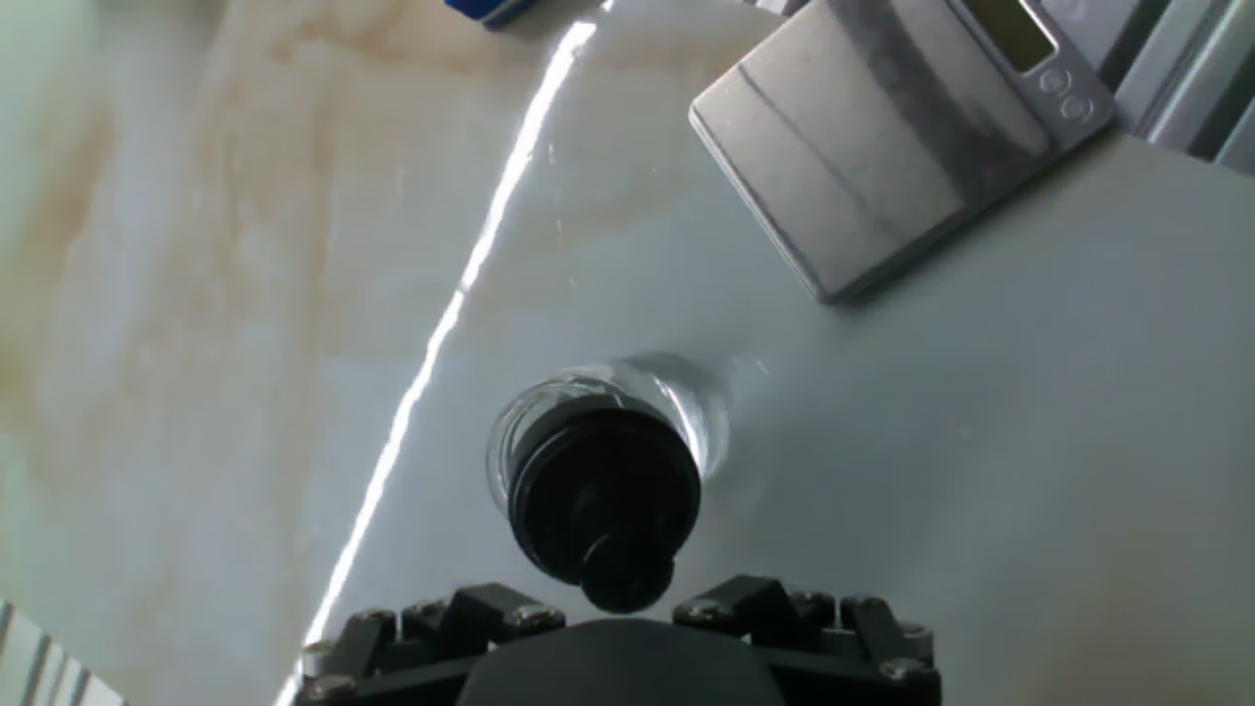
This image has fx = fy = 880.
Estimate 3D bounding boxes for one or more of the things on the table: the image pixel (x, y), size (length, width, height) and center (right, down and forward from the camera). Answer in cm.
clear bottle with black cap: [599, 471]; [9.4, 4.6, 17.0]; [0.1, 3.4, 31.5] cm

